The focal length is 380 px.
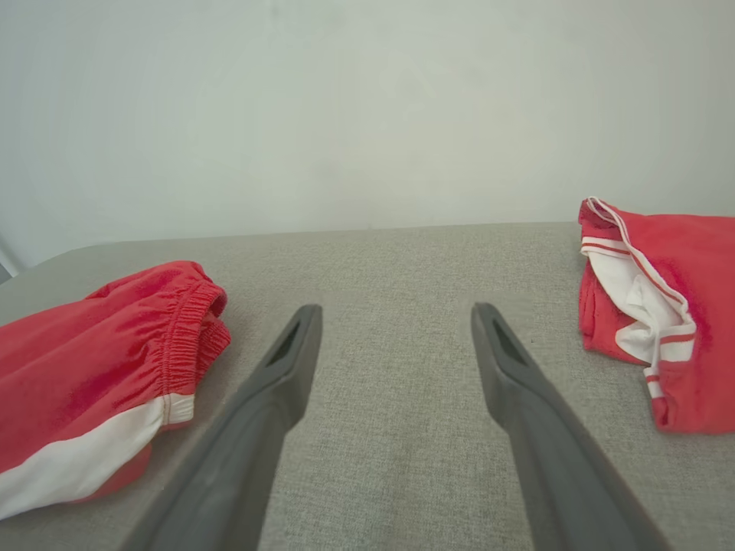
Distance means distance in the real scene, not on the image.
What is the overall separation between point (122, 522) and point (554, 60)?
556 mm

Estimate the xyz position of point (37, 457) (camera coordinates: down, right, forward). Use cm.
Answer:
(9.3, -16.8, 20.0)

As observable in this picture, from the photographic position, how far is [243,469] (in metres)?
0.064

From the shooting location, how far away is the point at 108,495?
0.214 meters

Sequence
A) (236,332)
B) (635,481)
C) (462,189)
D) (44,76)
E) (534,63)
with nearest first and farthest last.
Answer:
(635,481) < (236,332) < (534,63) < (462,189) < (44,76)

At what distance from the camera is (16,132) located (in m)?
0.721

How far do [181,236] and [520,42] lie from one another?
0.655 meters

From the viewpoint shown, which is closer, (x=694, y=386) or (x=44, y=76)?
(x=694, y=386)

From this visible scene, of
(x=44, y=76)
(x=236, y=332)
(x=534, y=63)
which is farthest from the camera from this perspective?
(x=44, y=76)

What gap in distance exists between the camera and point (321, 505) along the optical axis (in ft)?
0.595

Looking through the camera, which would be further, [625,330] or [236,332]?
[236,332]

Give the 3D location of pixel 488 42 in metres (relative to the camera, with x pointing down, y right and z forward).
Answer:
(-0.276, 0.143, 0.424)

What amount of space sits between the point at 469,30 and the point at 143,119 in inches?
20.39

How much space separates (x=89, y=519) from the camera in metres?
0.206

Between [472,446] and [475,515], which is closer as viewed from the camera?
[475,515]

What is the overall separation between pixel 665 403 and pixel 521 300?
11.2cm

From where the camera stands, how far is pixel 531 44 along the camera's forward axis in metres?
0.411

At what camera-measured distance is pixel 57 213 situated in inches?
32.08

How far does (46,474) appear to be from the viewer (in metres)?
0.195

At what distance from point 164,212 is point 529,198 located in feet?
2.094

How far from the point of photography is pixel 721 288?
0.191 m

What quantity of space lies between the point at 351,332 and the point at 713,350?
0.214 meters

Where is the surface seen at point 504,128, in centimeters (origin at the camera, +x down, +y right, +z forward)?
(-19.1, 17.8, 47.0)
